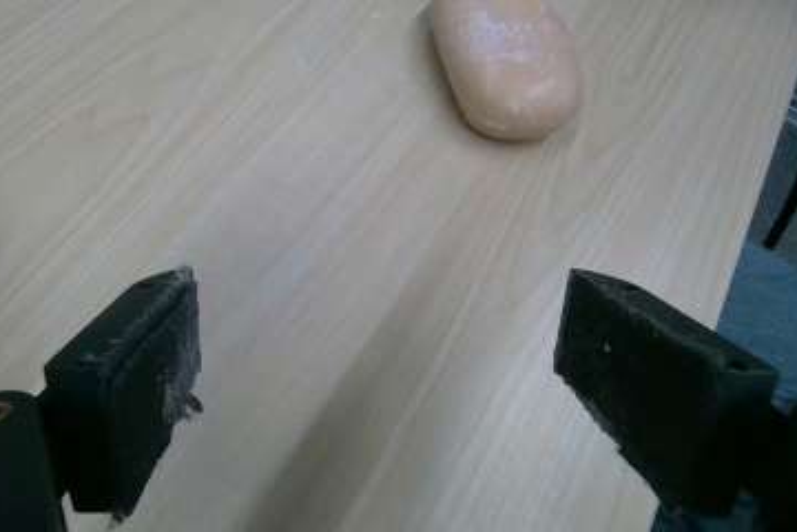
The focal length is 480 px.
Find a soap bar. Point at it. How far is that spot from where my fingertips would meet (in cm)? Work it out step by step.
Where the fingertips would meet: pixel (377, 298), depth ≈ 11.4 cm
Soap bar: pixel (508, 52), depth ≈ 19.5 cm
Ahead = object depth - fingertip depth = 19.5 - 11.4 = 8.1 cm
Right of the fingertips ≈ 6.0 cm
Down from the fingertips ≈ -9.5 cm
Straight-line distance = √(ahead² + right² + down²) = √(8.1² + 6.0² + (-9.5)²) = 13.9 cm
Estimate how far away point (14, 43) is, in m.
0.216
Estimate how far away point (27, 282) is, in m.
0.170
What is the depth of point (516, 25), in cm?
20.1
